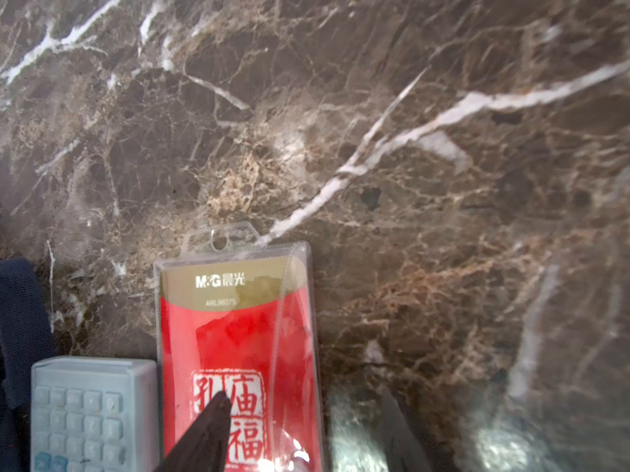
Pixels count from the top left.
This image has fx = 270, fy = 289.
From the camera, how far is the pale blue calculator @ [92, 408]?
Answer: approximately 12.5 centimeters
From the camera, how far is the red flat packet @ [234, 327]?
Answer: approximately 11.3 centimeters
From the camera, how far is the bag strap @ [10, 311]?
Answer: approximately 14.4 centimeters
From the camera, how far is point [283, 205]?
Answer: approximately 11.7 centimeters
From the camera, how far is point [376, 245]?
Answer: approximately 10.5 centimeters
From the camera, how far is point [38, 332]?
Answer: approximately 15.3 centimeters
